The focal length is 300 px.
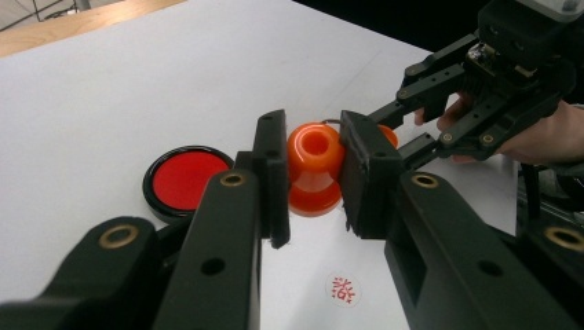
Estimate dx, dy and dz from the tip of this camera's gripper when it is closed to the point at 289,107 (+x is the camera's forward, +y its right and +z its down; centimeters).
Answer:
(20.8, -0.7, -5.6)

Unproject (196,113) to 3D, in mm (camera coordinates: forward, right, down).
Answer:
(287, -92, -50)

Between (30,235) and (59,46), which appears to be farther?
(59,46)

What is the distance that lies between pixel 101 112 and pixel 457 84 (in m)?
0.30

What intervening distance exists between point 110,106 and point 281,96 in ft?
0.55

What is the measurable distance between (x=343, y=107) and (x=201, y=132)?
154mm

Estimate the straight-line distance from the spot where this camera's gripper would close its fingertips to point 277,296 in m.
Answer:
0.12

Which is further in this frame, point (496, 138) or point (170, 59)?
point (170, 59)

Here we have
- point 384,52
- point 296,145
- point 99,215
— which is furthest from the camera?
point 384,52

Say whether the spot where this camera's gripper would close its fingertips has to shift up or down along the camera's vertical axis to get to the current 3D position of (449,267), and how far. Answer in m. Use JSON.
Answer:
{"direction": "down", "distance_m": 0.022}

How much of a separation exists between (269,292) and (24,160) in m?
0.21

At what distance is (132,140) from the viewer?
25.2cm

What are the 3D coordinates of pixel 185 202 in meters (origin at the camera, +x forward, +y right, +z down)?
(0.205, -0.073, 0.026)

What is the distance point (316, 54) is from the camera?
40.6 cm

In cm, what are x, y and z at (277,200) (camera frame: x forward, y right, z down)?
(8.0, -0.4, 0.9)

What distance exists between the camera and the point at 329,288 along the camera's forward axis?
19.2 centimetres

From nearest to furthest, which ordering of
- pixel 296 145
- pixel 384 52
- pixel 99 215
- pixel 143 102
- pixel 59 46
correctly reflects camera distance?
pixel 296 145
pixel 99 215
pixel 143 102
pixel 59 46
pixel 384 52

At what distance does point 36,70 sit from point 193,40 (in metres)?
0.17

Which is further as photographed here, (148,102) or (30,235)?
(148,102)

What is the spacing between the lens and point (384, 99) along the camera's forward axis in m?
0.35

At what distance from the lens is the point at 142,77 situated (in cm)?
31.3

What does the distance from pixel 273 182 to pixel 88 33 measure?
0.40 m

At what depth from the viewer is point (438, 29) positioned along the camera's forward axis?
520mm

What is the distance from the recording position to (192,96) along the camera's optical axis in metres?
0.30

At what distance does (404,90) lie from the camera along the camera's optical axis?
0.22m

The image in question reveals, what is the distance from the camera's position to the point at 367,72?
0.39m

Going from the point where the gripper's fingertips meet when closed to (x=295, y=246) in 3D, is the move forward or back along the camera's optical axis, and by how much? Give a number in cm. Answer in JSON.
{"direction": "forward", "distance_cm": 10.1}
